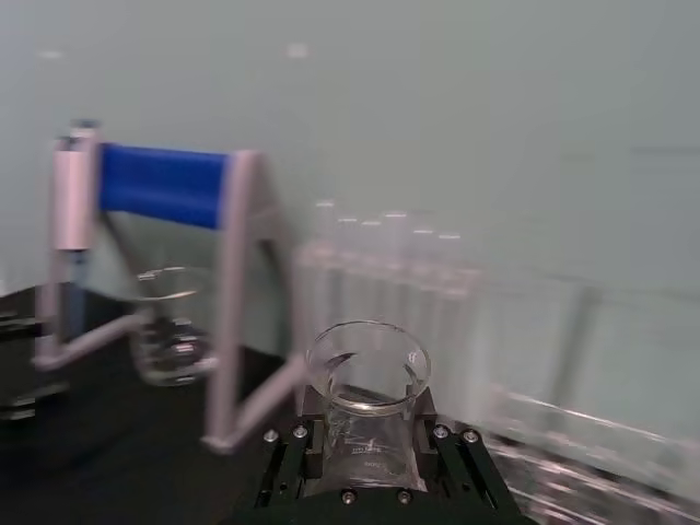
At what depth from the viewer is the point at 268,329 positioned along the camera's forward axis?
1.832 ft

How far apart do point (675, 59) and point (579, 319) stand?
0.201m

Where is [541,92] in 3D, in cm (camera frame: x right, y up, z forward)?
(14.6, 12.8, 32.1)

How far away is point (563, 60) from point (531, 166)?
7.8 centimetres

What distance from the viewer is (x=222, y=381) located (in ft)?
1.283

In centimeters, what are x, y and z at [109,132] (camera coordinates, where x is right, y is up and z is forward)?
(-32.5, 17.8, 58.5)

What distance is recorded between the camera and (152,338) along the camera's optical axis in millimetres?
508

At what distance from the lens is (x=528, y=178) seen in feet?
1.135

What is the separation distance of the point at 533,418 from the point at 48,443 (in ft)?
1.520

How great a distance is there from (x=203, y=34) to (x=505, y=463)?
0.524 metres

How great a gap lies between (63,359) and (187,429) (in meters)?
0.218

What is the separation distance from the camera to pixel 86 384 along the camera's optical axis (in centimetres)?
49.9

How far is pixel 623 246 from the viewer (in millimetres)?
328

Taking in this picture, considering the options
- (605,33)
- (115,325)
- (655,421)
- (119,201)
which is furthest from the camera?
(115,325)

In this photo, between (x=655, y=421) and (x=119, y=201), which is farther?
(x=119, y=201)

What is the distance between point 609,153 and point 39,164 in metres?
0.804

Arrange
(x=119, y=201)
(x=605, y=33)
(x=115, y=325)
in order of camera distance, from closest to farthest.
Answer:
1. (x=605, y=33)
2. (x=119, y=201)
3. (x=115, y=325)

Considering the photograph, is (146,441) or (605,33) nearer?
(605,33)

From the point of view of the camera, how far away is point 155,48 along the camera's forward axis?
0.498 m

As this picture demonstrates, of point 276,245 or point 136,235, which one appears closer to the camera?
point 276,245

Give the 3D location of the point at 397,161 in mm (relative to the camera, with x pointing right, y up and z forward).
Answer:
(46, 94, 397)

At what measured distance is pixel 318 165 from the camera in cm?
44.1

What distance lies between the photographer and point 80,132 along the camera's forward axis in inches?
17.41
